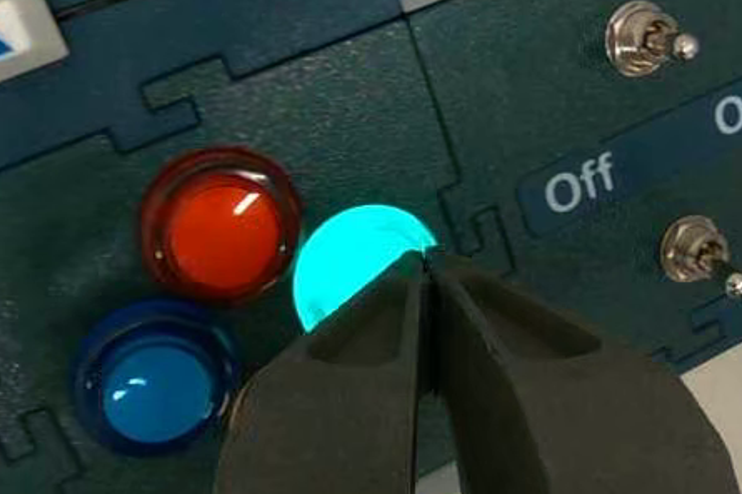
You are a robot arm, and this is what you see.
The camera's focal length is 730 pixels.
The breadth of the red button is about 2.9 centimetres.
